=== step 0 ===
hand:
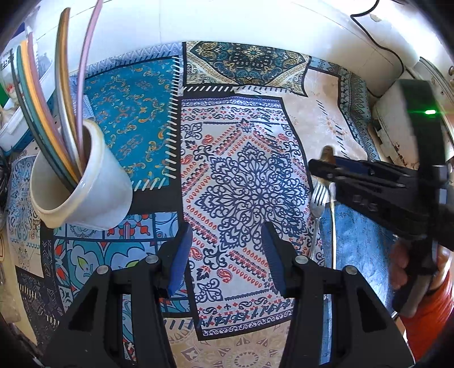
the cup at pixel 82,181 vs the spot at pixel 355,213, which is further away The spot at pixel 355,213.
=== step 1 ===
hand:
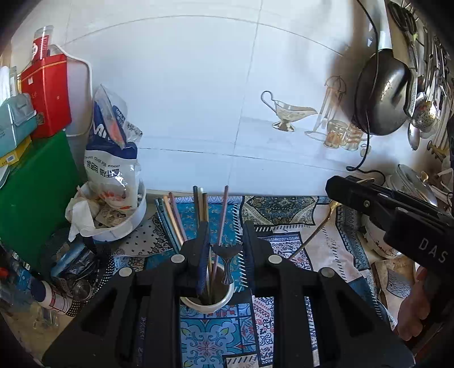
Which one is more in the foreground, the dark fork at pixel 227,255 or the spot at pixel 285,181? The dark fork at pixel 227,255.
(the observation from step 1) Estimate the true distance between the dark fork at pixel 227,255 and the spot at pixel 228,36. 0.329 metres.
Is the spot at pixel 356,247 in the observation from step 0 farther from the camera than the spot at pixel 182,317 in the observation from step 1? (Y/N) N.
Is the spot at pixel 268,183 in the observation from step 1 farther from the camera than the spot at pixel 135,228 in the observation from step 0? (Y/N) Y.
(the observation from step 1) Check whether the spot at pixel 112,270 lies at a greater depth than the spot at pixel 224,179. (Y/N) N.
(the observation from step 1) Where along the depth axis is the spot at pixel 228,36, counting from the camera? 0.227 metres.
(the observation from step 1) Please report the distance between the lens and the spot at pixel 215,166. 0.406 metres.
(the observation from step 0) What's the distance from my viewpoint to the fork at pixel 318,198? 0.212 metres.
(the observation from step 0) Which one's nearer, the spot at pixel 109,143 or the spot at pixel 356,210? The spot at pixel 356,210.
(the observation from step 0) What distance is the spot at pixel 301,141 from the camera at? 0.239 metres.
